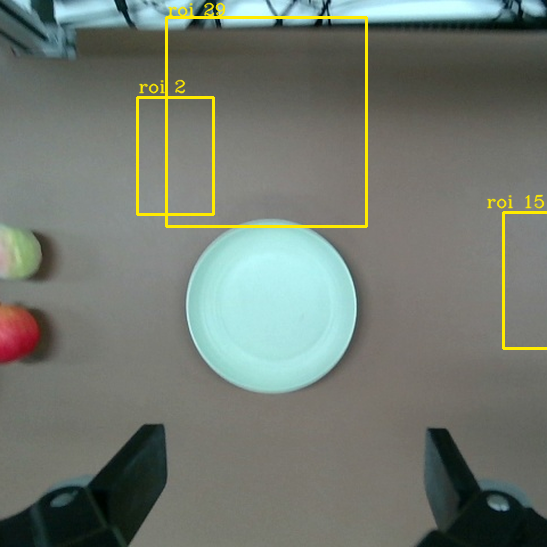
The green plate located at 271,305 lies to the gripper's left.
